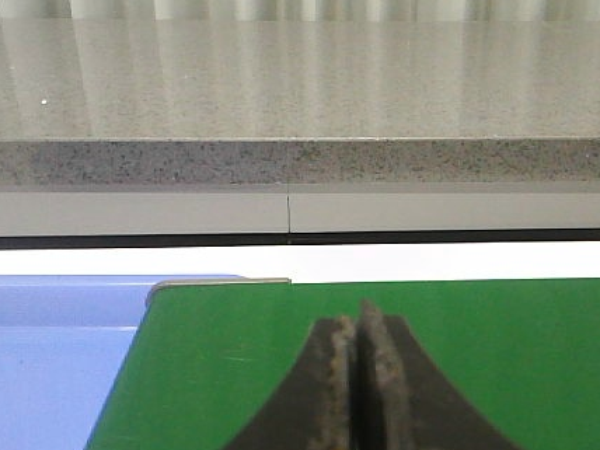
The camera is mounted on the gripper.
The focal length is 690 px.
the spot at pixel 379,285 camera depth (cm): 39.3
the spot at pixel 306,251 ↔ the spot at pixel 446,227 distance (cm): 12.2
straight-line distance the spot at pixel 126,264 to the spot at pixel 379,285 (cm): 25.4
nearer item, the spot at pixel 446,227 vs the spot at pixel 10,394: spot at pixel 10,394
